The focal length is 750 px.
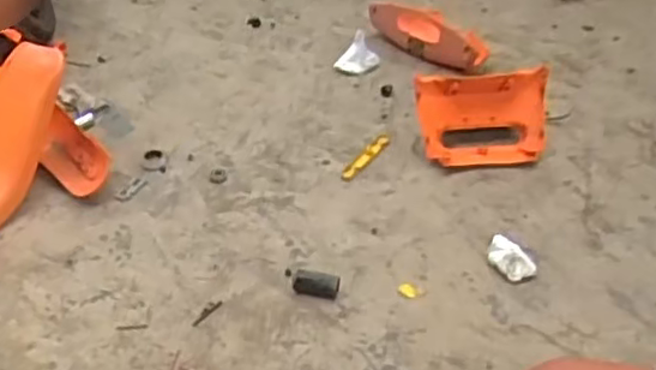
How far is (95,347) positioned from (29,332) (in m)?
0.116

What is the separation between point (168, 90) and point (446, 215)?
0.705 m

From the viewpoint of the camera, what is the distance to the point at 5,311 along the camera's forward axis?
1.183m

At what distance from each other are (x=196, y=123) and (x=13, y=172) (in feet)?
1.262

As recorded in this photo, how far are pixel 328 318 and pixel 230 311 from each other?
0.155 m

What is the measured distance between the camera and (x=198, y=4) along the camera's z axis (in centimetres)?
191.9

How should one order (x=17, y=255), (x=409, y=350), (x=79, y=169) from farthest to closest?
(x=79, y=169) → (x=17, y=255) → (x=409, y=350)

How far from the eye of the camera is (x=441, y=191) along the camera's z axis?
1378mm

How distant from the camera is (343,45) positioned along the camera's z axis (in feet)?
5.963

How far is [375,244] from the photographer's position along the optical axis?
1.289 meters

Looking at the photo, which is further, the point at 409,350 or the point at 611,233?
the point at 611,233

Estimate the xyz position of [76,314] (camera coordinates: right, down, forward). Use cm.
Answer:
(-41.1, 21.1, 117.8)

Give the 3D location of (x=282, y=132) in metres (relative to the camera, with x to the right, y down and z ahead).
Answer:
(-0.095, -0.107, 1.537)

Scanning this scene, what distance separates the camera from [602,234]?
4.356 feet

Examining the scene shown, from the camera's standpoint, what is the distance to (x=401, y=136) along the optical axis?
1509 mm

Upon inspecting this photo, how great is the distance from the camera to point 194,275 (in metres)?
1.239

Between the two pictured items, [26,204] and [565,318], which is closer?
[565,318]

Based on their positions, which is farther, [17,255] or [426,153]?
[426,153]

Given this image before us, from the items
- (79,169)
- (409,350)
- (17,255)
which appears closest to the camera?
(409,350)

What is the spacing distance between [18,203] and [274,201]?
0.486 meters

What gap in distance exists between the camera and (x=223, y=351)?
3.679ft

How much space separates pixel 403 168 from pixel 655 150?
0.466m

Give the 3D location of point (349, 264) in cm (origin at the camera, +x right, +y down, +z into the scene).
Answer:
(3.4, 13.3, 125.8)
